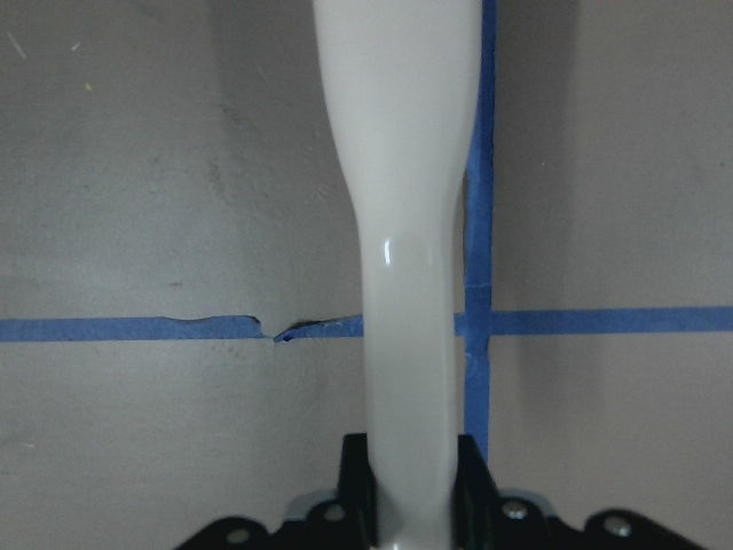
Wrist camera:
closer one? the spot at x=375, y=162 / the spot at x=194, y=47 the spot at x=375, y=162
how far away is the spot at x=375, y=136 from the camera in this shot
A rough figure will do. 126 millimetres
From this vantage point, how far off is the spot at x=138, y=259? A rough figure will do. 204 millimetres
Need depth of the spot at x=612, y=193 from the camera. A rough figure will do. 182 millimetres
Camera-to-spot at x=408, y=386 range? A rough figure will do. 133 millimetres
